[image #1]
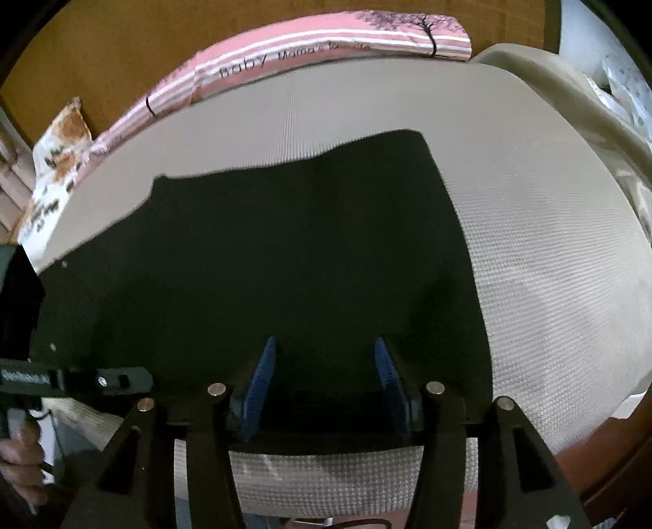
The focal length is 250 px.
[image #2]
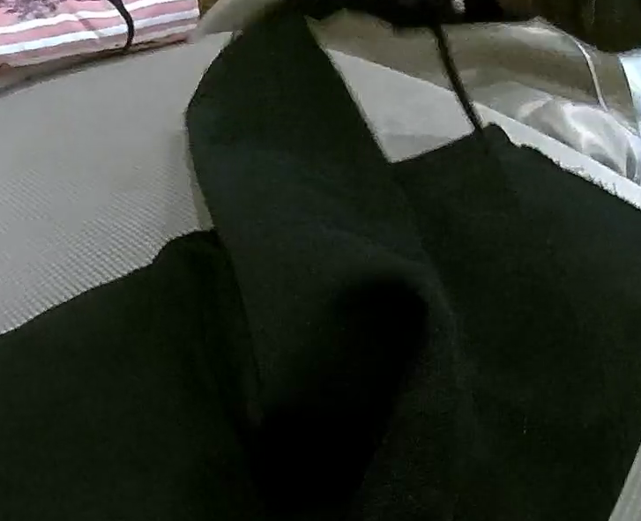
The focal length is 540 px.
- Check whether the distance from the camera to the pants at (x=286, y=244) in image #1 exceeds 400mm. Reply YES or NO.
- NO.
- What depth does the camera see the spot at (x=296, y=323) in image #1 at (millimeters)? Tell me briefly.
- About 144mm.
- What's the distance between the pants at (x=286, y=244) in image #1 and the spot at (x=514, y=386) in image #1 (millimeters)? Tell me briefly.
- approx 177mm
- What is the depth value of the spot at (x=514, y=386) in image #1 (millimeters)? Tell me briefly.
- Depth: 107mm.
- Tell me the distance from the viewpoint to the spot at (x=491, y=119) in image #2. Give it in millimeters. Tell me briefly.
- 464mm or so.
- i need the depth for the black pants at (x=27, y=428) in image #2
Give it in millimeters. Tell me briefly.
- Somewhere near 150mm.
